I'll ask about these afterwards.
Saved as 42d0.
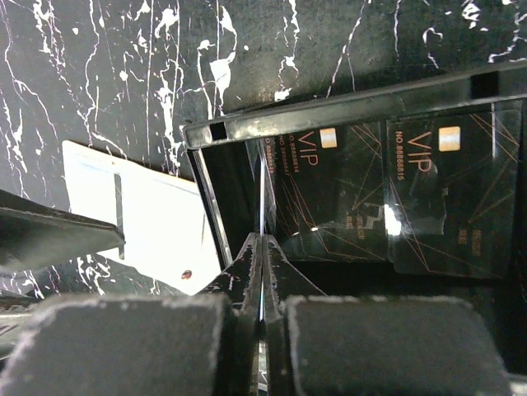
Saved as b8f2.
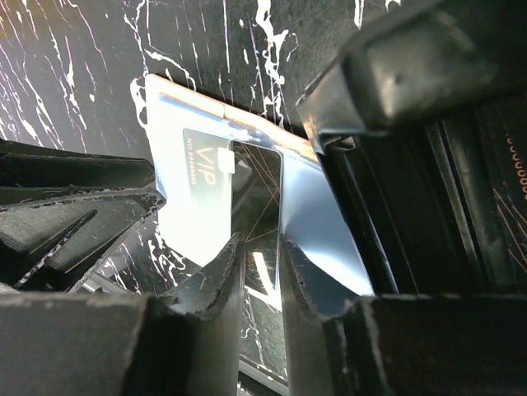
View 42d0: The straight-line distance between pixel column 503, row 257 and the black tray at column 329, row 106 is 126 mm.
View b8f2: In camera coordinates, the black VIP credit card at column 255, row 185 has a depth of 148 mm.
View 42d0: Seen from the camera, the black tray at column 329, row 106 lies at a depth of 108 mm.
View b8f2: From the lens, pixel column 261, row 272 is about 174 mm away.
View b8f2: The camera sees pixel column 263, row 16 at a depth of 117 mm.
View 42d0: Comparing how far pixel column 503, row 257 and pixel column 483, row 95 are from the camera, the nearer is pixel column 483, row 95.
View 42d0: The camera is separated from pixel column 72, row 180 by 292 mm.
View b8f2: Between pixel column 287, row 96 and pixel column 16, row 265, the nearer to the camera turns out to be pixel column 287, row 96.
